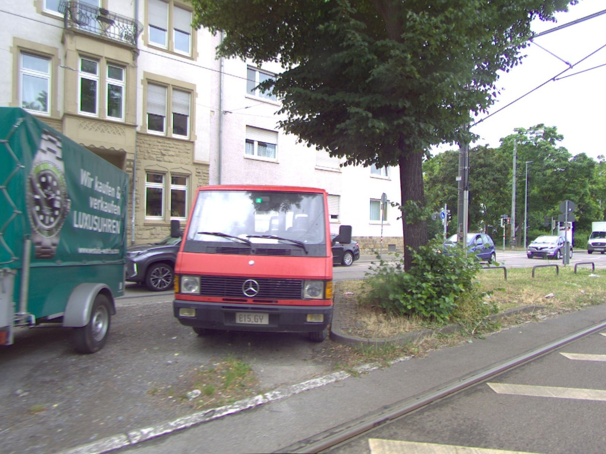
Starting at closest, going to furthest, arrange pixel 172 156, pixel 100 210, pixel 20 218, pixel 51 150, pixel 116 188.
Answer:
pixel 20 218 < pixel 51 150 < pixel 100 210 < pixel 116 188 < pixel 172 156

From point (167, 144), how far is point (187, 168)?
1301 mm

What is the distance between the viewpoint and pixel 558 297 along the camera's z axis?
7870 millimetres

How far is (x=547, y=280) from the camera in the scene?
33.2 ft

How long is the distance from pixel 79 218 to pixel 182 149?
42.0ft

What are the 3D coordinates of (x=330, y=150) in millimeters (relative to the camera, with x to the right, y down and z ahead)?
(513, -1414, 7155)

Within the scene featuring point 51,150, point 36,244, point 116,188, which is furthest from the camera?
point 116,188

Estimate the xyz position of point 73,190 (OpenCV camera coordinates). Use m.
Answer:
(-2.59, -0.40, 4.10)

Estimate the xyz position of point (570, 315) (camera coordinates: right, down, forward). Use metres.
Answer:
(4.69, 1.50, 6.75)

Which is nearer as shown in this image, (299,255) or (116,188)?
(299,255)

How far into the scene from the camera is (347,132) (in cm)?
548

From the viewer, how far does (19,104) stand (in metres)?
3.10

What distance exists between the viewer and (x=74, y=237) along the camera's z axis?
408cm

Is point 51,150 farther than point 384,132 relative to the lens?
No

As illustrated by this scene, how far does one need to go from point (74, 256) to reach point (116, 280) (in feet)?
4.21

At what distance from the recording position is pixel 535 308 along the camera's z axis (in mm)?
7078

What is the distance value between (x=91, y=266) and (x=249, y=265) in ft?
7.03

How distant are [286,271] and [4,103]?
2852 mm

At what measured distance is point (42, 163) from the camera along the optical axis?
3.51m

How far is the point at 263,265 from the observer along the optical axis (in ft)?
12.8

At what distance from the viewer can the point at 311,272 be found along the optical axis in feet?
12.9

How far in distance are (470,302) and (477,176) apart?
39.3 m

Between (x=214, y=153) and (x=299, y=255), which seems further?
(x=214, y=153)
